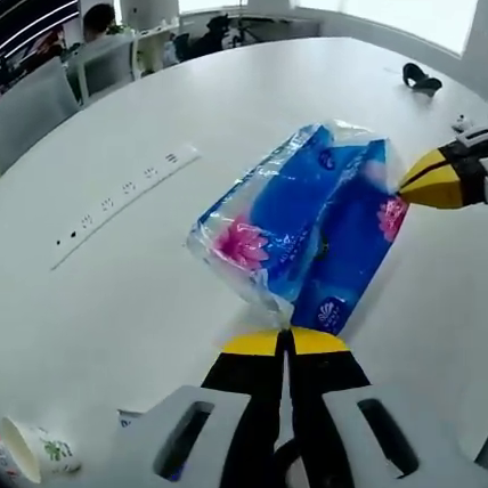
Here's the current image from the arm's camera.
Question: If a ripple spread out evenly in all directions from the camera, which object would it pass second, the white power strip or the blue tissue pack?
Answer: The white power strip.

Question: Suppose a depth sensor's output is colored so far things are bright and near things are dark. Which of the blue tissue pack or the white power strip shows up brighter?
Answer: The white power strip.

Question: If a laser pointer's dot moved from the white power strip to the blue tissue pack on a screen displaying this picture, would it travel right or left?
Answer: Right.

Question: Suppose the white power strip and a cup placed at the exact middle of the image trade positions. Which way does the cup travel, right or left?
Answer: Left.

